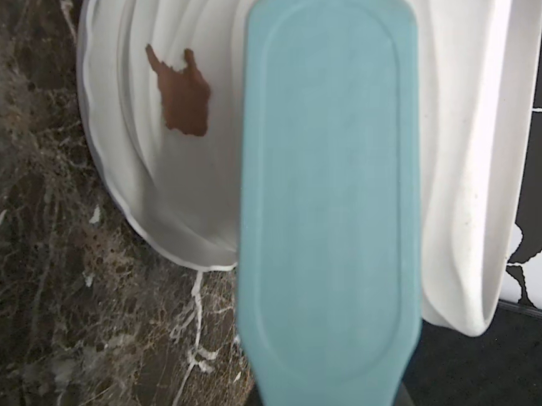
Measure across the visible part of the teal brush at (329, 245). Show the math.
Real size: about 3.2 cm
Opposite edges: (239, 245), (419, 245)
Apparent size = 419 - 239 = 180 px
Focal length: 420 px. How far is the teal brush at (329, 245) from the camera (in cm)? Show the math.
Distance = focal length * real size / apparent size = 420 * 3.2 / 180 = 7.5 cm
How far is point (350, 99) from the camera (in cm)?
7.7
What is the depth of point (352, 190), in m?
0.075
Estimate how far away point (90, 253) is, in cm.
20.3
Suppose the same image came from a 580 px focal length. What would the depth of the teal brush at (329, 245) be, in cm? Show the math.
Distance = focal length * real size / apparent size = 580 * 3.2 / 180 = 10.3 cm
